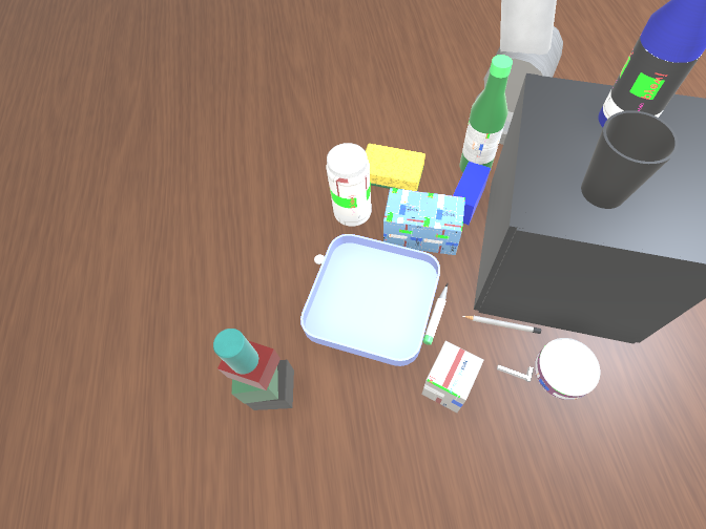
Q: Which is farther away in this picture, the sponge at (394, 167) or the cylinder at (235, 351)?
A: the sponge
Q: How far off is the tray at (372, 299) from whoever took this picture? Report lengths in cm.
A: roughly 74.0cm
Q: What's the depth to point (346, 302)? Report lengths in cm.
A: roughly 74.0cm
Q: Check which of the box at (452, 377) and point (470, 53) is farther from the camera.
A: point (470, 53)
